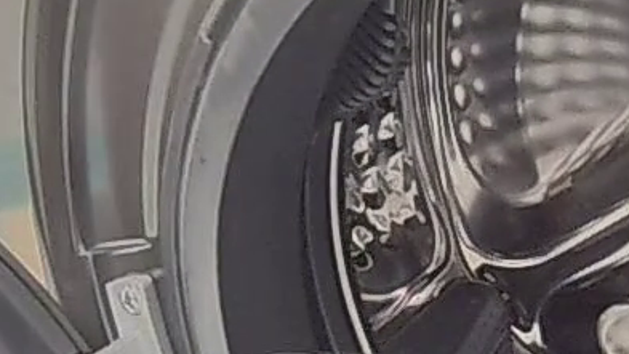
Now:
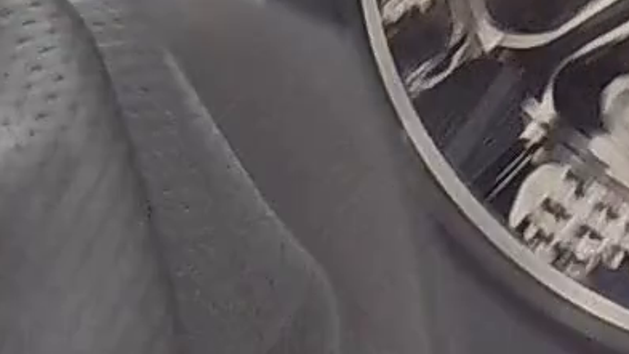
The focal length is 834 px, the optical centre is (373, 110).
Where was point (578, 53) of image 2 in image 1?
[572, 278]
